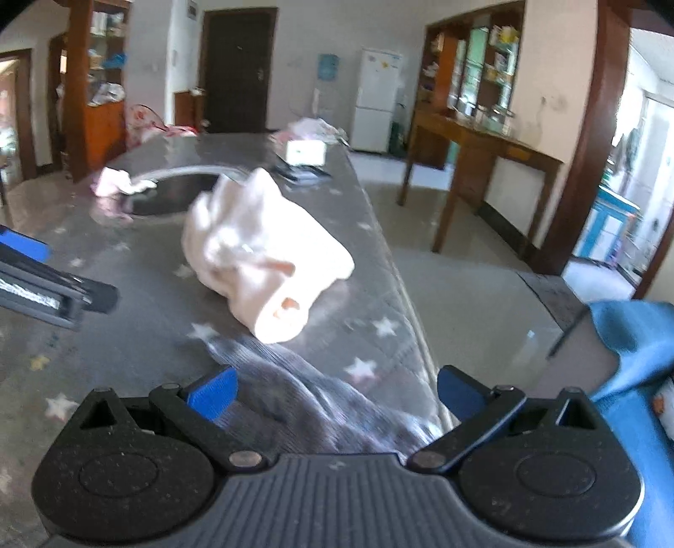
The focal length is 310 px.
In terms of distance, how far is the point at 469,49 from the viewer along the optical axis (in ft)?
8.885

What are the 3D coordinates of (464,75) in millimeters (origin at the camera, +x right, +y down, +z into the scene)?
(1592, -2684, 2971)

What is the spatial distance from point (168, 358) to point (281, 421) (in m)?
0.106

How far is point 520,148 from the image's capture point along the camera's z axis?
1440 millimetres

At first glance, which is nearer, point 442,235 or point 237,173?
point 237,173

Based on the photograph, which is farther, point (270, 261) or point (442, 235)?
point (442, 235)

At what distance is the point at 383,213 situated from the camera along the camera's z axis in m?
2.238

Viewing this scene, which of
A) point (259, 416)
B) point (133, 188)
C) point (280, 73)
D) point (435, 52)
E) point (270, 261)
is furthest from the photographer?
point (280, 73)

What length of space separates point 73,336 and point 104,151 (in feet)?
11.968

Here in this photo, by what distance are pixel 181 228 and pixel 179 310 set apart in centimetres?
17.1

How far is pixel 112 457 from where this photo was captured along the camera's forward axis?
4.5 cm

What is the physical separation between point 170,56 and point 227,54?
102.7cm

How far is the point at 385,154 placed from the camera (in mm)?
3920

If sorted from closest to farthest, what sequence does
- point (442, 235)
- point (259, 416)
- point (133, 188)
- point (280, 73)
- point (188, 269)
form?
point (259, 416) < point (188, 269) < point (133, 188) < point (442, 235) < point (280, 73)

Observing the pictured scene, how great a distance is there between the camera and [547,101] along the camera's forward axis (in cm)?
147.9

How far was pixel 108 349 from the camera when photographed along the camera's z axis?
0.207 meters

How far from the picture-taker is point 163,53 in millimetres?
2374

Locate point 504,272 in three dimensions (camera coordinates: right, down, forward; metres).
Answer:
(1.063, -0.124, 1.789)

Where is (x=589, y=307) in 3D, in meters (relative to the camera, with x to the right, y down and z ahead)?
(0.657, 0.041, 0.617)

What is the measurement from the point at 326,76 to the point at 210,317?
4.345m

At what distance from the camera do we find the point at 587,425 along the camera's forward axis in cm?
5.9

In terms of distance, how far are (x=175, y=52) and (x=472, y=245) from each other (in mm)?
3875

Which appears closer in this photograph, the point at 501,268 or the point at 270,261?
the point at 270,261
